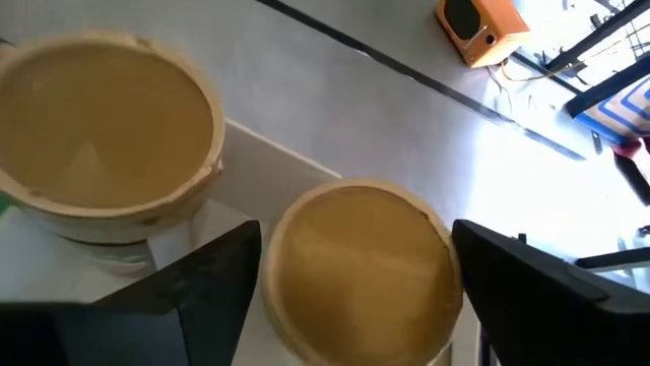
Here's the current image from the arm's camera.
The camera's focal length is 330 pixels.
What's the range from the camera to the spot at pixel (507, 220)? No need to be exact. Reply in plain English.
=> Along the camera's viewing axis, the spot at pixel (507, 220) is 1.6 metres out.
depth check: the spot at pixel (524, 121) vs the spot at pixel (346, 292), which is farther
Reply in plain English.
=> Between the spot at pixel (524, 121) and the spot at pixel (346, 292), the greater distance from the camera belongs to the spot at pixel (524, 121).
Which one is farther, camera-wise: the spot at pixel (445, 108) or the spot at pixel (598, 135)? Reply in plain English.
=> Of the spot at pixel (445, 108) and the spot at pixel (598, 135), the one sitting further away is the spot at pixel (598, 135).
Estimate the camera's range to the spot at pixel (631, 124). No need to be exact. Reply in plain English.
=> Relative to the camera, the spot at pixel (631, 124) sits at a depth of 2.2 metres.
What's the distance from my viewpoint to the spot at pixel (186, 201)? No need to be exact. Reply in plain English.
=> The camera sees the spot at pixel (186, 201) at a depth of 0.1 metres.
